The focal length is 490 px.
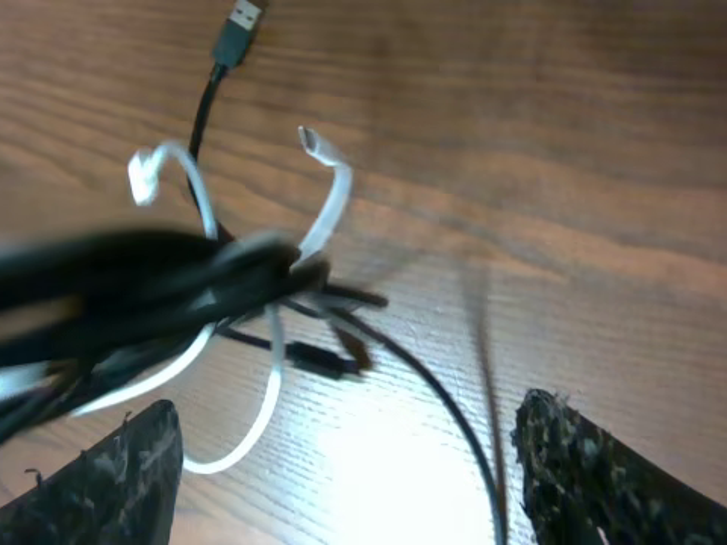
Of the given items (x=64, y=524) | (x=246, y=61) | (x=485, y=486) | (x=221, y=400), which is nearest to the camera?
(x=64, y=524)

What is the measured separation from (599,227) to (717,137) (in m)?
0.052

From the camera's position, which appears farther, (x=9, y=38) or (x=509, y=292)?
(x=9, y=38)

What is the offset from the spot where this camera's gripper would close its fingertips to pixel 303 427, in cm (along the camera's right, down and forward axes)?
(-2.7, 5.0, 17.1)

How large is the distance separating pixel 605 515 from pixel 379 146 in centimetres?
19.3

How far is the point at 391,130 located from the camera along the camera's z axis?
236 millimetres

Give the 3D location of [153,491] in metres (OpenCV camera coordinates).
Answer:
(-0.038, 0.039, 0.086)

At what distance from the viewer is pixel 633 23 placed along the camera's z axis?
199 millimetres

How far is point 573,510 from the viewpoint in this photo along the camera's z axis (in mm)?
83

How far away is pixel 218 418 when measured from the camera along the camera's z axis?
0.285 m

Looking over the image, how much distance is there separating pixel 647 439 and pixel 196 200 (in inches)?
9.86

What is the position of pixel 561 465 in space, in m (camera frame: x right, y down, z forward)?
(0.034, 0.034, 0.087)

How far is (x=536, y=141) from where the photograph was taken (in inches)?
8.47

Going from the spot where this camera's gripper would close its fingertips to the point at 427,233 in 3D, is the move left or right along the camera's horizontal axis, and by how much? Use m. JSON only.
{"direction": "right", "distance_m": 0.035}

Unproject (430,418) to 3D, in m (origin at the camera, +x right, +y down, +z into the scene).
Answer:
(0.033, 0.071, 0.241)

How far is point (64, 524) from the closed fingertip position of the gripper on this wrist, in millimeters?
48

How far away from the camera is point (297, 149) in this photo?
25.3 cm

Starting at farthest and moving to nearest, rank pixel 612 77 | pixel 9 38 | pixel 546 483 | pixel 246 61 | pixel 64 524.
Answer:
pixel 9 38
pixel 246 61
pixel 612 77
pixel 546 483
pixel 64 524

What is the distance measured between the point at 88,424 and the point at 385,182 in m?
0.260

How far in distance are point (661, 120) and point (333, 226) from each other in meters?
0.147

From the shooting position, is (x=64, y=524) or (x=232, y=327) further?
(x=232, y=327)

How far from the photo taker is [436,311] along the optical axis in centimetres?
23.6

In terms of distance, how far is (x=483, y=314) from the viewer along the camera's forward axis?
0.229m

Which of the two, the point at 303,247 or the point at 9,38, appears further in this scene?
the point at 9,38

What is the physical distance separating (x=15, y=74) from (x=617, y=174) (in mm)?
370

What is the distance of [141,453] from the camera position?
0.081 meters

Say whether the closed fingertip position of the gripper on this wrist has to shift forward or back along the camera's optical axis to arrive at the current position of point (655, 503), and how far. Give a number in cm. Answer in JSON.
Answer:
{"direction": "back", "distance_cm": 3.0}
